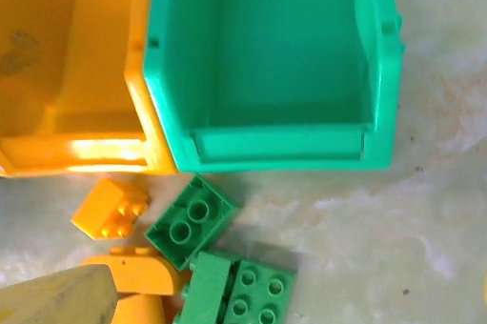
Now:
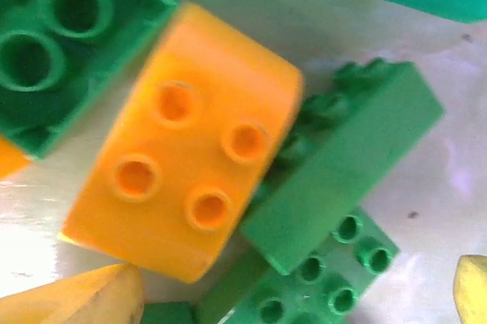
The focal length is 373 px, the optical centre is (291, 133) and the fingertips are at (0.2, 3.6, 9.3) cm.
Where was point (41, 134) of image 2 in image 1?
[182, 260]
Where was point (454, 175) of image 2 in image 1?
[434, 262]
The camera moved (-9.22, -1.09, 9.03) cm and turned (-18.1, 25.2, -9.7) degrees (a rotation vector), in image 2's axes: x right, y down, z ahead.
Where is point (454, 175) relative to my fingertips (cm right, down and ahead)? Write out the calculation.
Same point in image 1: (434, 262)
Lens distortion: small
Corrected for the turn = (434, 262) rotated by (18.1, -25.2, 9.7) degrees = (248, 141)
Shift in x = 248 - 454 = -206 px
Pixels from centre = 248 - 291 = -43 px
Depth = (focal length · move right - pixels from centre · move ahead) / shift = (373 · (-9.22) - (-43) · 9.03) / (-206) = (-3439.06 - (-388.29)) / (-206) = -3050.77 / (-206) = 14.8 cm
Right of the camera = (x - centre x) · depth / focal length = (454 - 291) · 14.8 / 373 = 6.5 cm
Down from the camera = (y - centre y) · depth / focal length = (175 - 133) · 14.8 / 373 = 1.7 cm
Offset = (right, down, depth) - fingertips = (6.5, 1.7, 14.8) - (0.2, 3.6, 9.3) = (6.3, -1.9, 5.5) cm
Between the fingers? no
